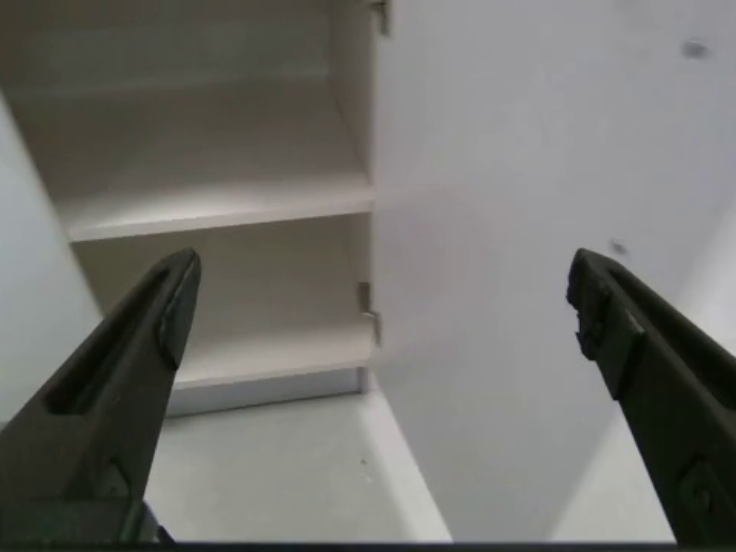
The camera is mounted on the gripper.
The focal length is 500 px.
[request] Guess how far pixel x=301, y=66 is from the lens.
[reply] 93.3 centimeters.
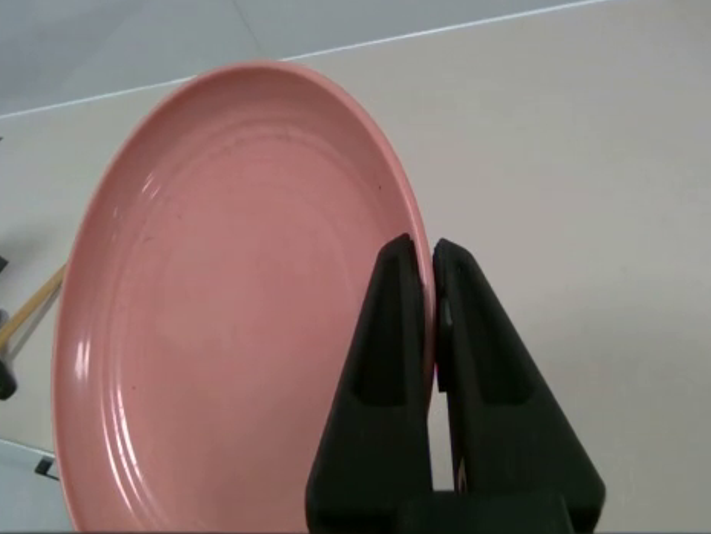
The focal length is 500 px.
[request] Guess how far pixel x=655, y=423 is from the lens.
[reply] 26.6 centimeters.
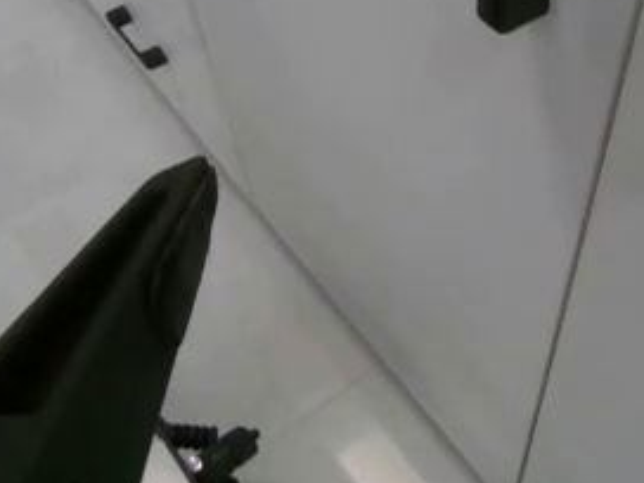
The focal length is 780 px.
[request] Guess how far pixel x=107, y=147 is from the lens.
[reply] 105.1 centimeters.
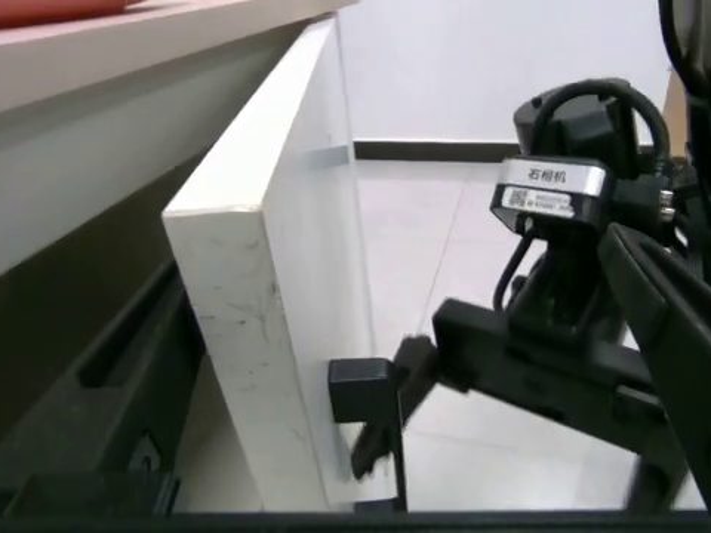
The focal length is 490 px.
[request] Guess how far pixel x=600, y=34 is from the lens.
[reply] 168.2 centimeters.
